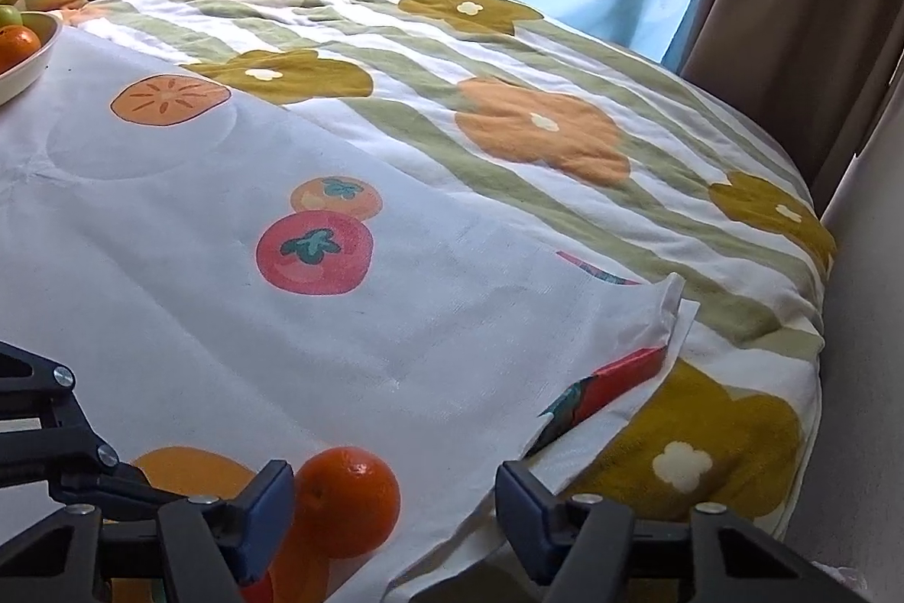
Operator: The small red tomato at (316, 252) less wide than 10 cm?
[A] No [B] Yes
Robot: [B]
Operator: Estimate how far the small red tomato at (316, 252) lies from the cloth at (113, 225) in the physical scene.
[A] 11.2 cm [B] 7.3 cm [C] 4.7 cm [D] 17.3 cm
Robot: [A]
